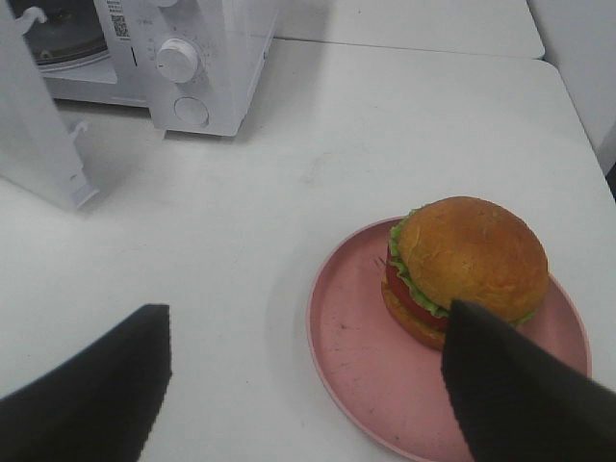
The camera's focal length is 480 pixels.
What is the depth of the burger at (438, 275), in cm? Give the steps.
Actual size ≈ 12.3 cm
Endpoints: (382, 294), (540, 242)
Size in pixels = √((540 − 382)² + (294 − 242)²) = 166 px
Depth = focal length × actual size / size in pixels = 480 × 12.3 / 166 = 35.6 cm
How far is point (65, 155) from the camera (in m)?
0.422
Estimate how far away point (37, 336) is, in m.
0.386
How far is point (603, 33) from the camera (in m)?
0.559
